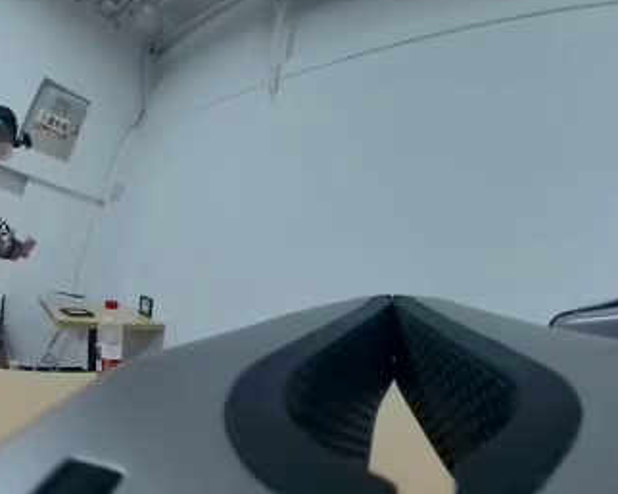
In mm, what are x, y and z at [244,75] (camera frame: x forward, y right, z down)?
(1742, -482, -1086)

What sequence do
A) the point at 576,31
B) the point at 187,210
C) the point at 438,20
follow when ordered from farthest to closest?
1. the point at 187,210
2. the point at 438,20
3. the point at 576,31

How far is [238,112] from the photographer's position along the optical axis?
169.7 centimetres

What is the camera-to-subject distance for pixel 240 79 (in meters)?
1.756

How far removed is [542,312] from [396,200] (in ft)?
2.099

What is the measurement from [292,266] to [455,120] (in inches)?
35.91

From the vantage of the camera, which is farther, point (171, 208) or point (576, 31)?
point (171, 208)

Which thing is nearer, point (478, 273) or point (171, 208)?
point (478, 273)

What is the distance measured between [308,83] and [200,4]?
177.2cm

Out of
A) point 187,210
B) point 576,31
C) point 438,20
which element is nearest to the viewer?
point 576,31

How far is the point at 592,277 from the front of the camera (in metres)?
0.654

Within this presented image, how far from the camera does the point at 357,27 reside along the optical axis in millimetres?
1285

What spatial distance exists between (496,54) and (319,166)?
0.929m

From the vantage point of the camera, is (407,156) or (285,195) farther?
(285,195)

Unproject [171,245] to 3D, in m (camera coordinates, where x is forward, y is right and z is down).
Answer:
(1.878, -0.856, 0.017)

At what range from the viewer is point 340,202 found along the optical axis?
1201mm

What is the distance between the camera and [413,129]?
1.034m

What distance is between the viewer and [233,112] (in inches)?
68.00

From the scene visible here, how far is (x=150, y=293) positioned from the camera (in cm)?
197.3

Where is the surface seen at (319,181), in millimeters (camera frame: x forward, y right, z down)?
(1275, 40, -283)

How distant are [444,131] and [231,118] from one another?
1.325 metres

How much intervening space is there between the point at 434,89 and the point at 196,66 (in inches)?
82.57

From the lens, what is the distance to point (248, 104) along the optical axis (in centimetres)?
165.5
